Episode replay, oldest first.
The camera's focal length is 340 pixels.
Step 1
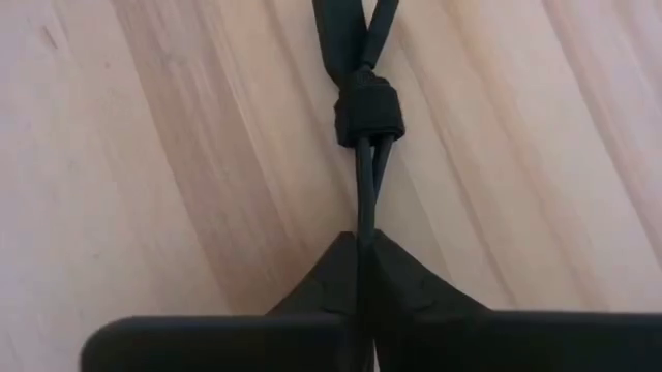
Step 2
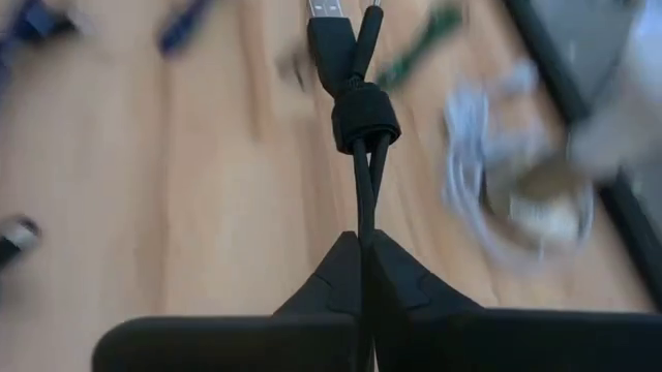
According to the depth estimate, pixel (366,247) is 9.2 centimetres from the camera.
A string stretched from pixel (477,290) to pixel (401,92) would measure 20.1 centimetres.
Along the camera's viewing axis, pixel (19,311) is 23.4 centimetres out.
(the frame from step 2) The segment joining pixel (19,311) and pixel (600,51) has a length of 61.4 centimetres.
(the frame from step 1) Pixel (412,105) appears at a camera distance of 11.0 centimetres.
